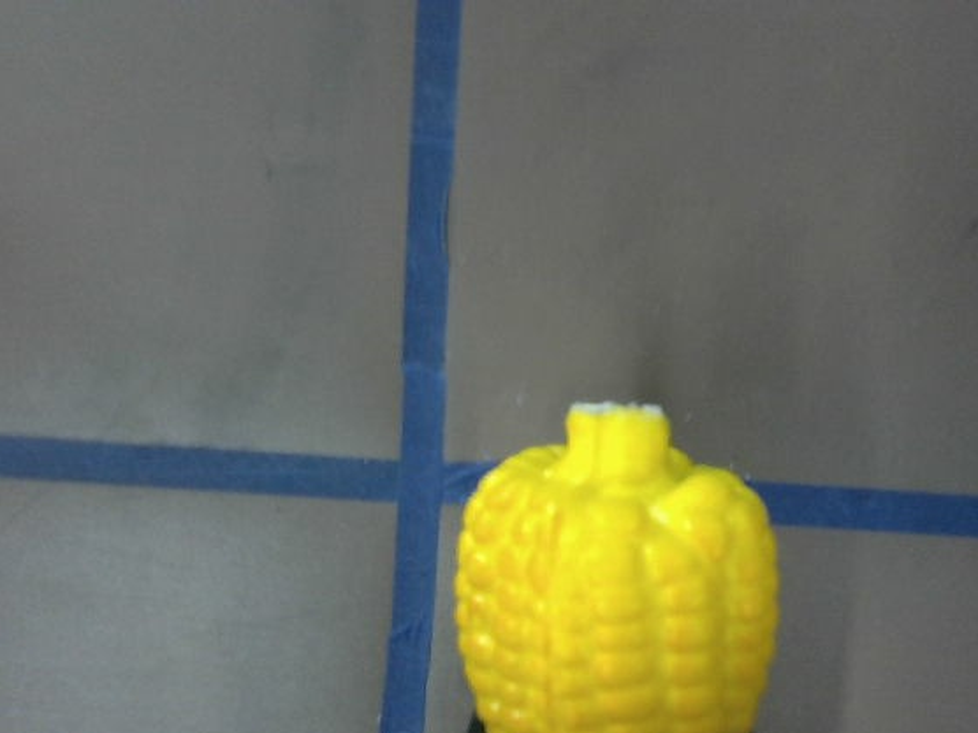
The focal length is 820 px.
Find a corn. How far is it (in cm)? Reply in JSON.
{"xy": [616, 575], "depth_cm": 11.4}
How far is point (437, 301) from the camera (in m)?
0.185
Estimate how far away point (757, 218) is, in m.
0.184
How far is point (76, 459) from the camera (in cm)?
18.8
